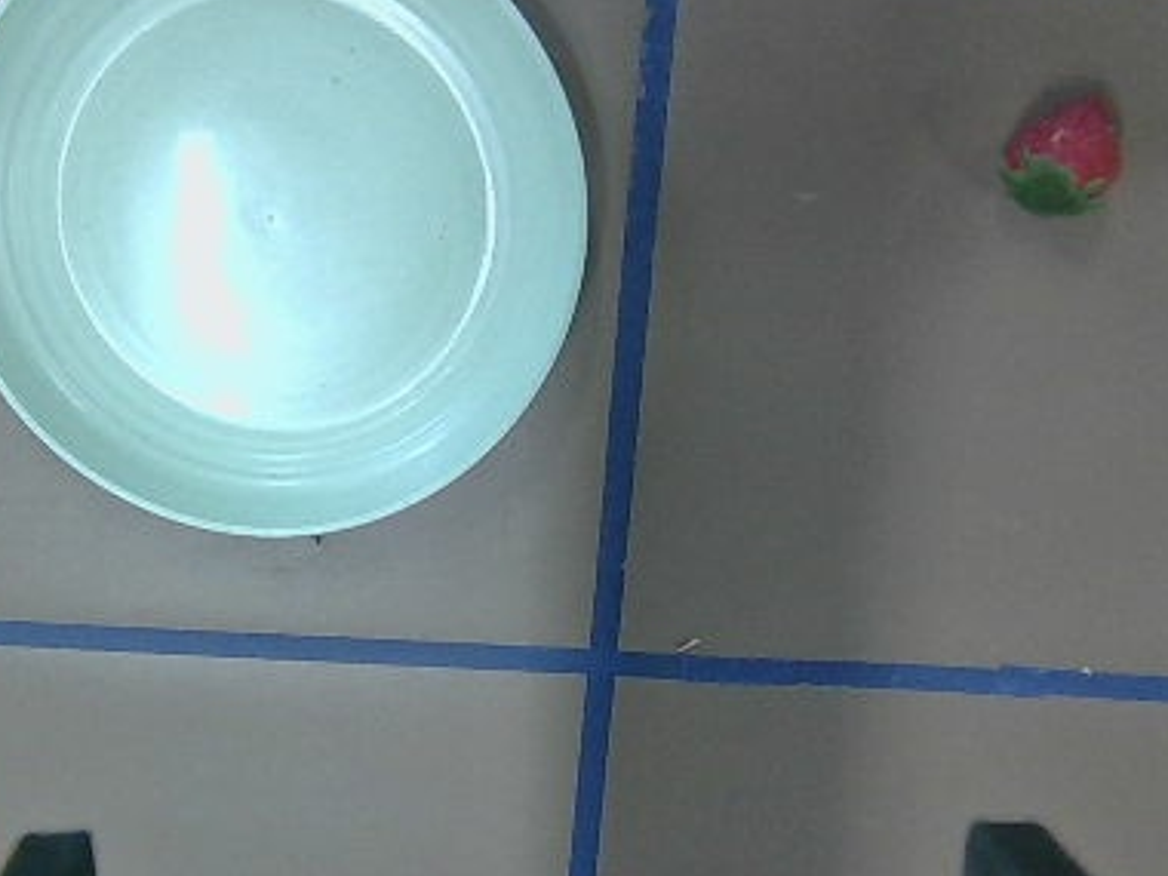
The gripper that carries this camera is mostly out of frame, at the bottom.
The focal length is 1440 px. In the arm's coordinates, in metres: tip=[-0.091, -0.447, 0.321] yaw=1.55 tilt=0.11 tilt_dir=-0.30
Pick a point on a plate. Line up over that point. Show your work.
Plate: pixel (262, 204)
Spot straight below the gripper: (510, 332)
Offset right in the picture ≈ -0.077 m
Offset up in the picture ≈ 0.039 m
Picture right, in the arm's axes = (cos(yaw), sin(yaw)) = (cos(1.55), sin(1.55)) = (0.021, 1.000)
Picture up, in the arm's axes = (-sin(yaw), cos(yaw)) = (-1.000, 0.021)
Move = offset right × picture right + offset up × picture up = -0.077 × (0.021, 1.000) + 0.039 × (-1.000, 0.021) = (-0.041, -0.076) m
Goal = tip + move = (-0.091, -0.447) + (-0.041, -0.076) = (-0.132, -0.523) m
Distance to move = √((-0.041)² + (-0.076)²) = 0.086 m
Already lined up (within 0.02 m)? 0.086 ≥ 0.02, so no
